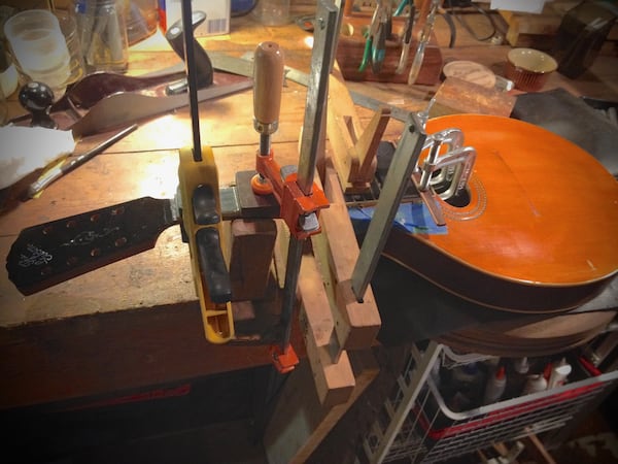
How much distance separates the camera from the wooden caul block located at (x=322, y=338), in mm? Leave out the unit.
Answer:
966
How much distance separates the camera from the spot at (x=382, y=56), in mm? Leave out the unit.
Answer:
1294
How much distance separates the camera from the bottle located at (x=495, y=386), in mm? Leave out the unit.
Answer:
1319
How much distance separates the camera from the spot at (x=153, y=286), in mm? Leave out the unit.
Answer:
981
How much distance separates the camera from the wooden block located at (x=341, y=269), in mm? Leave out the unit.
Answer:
914
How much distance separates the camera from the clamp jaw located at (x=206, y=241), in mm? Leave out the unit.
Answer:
800
